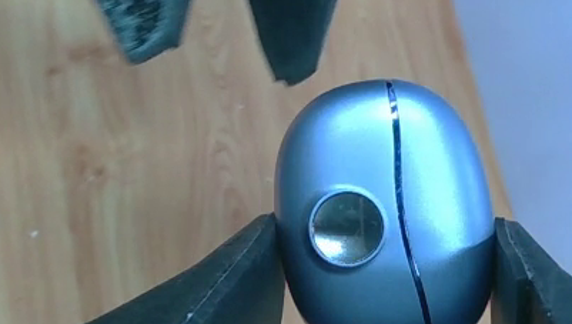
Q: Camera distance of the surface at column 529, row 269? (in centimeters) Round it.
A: Approximately 10 cm.
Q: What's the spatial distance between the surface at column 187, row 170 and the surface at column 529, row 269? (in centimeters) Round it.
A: 40 cm
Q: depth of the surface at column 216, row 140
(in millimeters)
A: 507 mm.
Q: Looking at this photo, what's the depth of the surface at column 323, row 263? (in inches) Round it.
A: It's roughly 5 in from the lens.
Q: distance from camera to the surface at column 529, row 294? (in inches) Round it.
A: The surface at column 529, row 294 sits about 3 in away.
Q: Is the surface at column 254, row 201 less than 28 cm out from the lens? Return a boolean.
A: False
